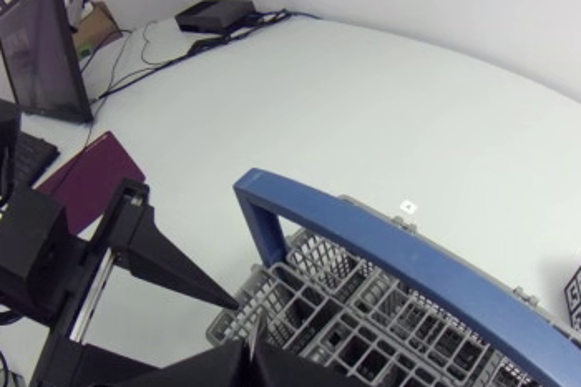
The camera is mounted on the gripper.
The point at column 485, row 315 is 0.217 meters above the tabletop.
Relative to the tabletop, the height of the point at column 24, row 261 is 0.252 meters.
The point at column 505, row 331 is 0.216 meters above the tabletop.
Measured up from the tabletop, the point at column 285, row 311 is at 0.108 meters.
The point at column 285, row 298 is 0.110 meters above the tabletop.
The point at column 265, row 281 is 0.117 meters above the tabletop.
